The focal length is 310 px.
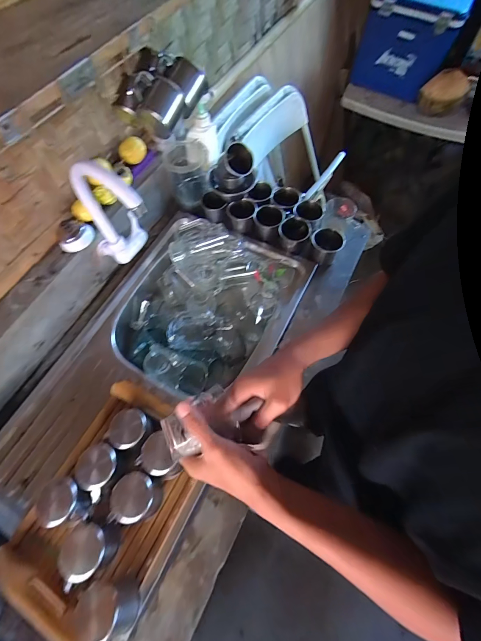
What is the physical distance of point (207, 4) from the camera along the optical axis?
30.74 inches

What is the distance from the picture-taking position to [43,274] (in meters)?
0.619

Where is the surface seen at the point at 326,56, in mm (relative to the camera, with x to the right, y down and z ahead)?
(421, -1307, 1455)

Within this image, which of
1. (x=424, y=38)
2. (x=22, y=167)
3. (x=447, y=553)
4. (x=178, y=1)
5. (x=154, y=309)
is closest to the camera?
(x=447, y=553)

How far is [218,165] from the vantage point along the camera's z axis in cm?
71.4

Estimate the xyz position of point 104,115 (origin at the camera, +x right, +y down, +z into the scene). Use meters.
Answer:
(-0.288, -0.436, 0.617)

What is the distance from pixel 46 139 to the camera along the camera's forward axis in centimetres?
56.4

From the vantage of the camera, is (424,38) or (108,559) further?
(424,38)

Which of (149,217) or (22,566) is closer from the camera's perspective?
(22,566)

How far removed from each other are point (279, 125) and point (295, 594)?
1717 mm

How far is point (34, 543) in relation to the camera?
512 millimetres

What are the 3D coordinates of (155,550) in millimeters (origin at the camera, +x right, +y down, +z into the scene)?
(-143, 384, 530)

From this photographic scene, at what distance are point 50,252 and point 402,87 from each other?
5.376 ft

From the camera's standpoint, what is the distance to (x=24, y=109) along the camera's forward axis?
0.355m

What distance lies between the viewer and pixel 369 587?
32.5cm

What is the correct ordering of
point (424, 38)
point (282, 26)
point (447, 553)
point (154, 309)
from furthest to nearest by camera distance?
point (424, 38) > point (282, 26) > point (154, 309) > point (447, 553)

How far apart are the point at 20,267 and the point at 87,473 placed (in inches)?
16.87

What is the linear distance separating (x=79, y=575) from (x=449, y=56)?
6.651 ft

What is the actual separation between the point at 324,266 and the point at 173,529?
23.71 inches

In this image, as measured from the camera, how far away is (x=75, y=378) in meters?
0.645

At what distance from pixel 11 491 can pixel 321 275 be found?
0.758 m

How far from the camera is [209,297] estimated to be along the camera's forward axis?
0.761m

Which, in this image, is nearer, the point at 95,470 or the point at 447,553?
the point at 447,553
